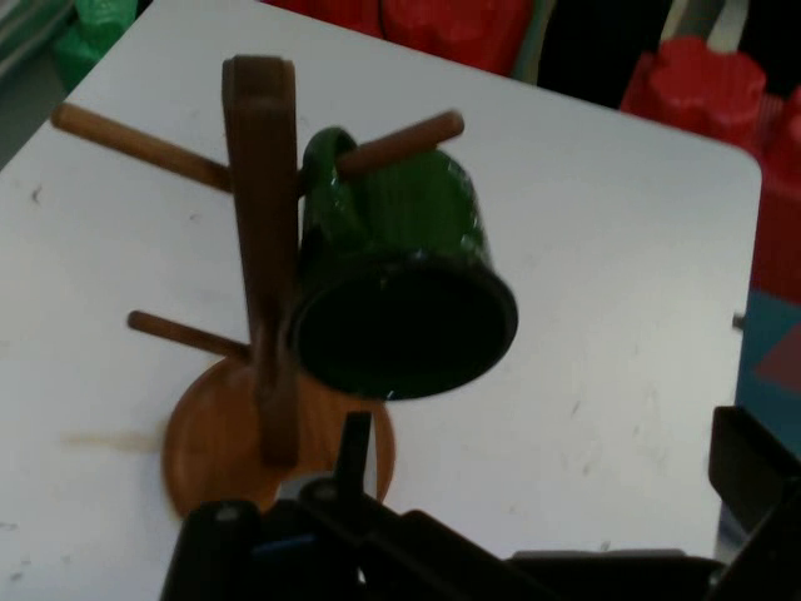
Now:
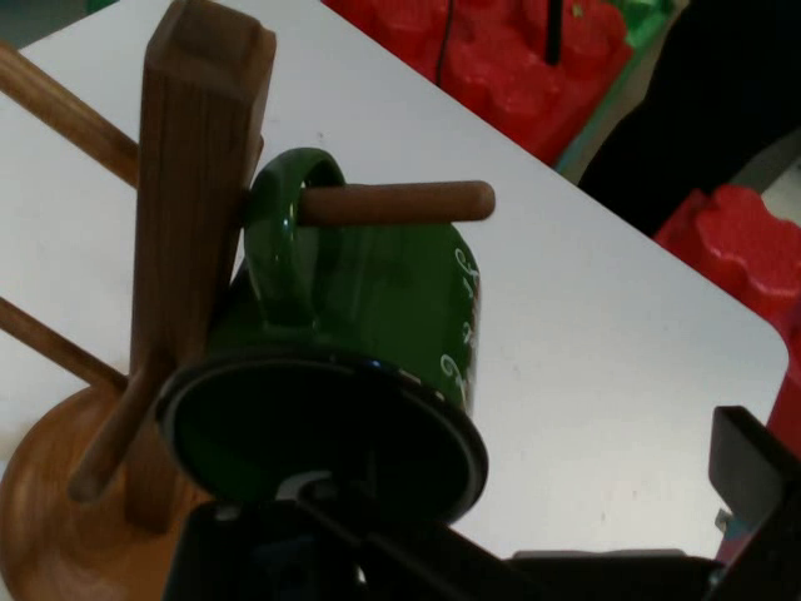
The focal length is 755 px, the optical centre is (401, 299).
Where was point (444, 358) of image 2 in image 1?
[464, 239]
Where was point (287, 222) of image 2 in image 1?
[333, 182]
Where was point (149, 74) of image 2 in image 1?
[228, 115]
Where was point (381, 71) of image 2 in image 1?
[333, 44]
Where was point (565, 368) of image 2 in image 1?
[571, 244]
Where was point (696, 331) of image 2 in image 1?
[674, 176]
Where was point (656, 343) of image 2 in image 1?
[643, 198]
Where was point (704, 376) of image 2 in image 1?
[691, 212]
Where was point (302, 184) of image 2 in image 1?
[333, 154]
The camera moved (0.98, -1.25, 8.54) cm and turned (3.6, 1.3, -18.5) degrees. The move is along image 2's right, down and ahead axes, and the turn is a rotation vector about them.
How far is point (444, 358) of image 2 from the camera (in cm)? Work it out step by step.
In image 1: (464, 239)
Lens distortion: small
Without the rotation = (464, 239) rotated by (-3.6, -1.3, 18.5) degrees = (455, 306)
Disparity in y = 306 - 358 = -52 px
Pixels from centre = 306 - 299 = 7 px
Depth = (focal length * move down - pixels from centre * move ahead) / disparity = (755 * (-1.25) - 7 * 8.54) / (-52) = (-943.75 - 59.78) / (-52) = -1003.53 / (-52) = 19.3 cm
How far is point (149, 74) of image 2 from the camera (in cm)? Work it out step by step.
In image 1: (228, 115)
Lens distortion: small
Without the rotation = (228, 115) rotated by (-3.6, -1.3, 18.5) degrees = (272, 116)
Disparity in x = 272 - 149 = 123 px
Pixels from centre = 272 - 401 = -129 px
Depth = (focal length * move right - pixels from centre * move ahead) / disparity = (755 * 0.98 - (-129) * 8.54) / 123 = (739.9 - (-1101.66)) / 123 = 1841.56 / 123 = 15.0 cm
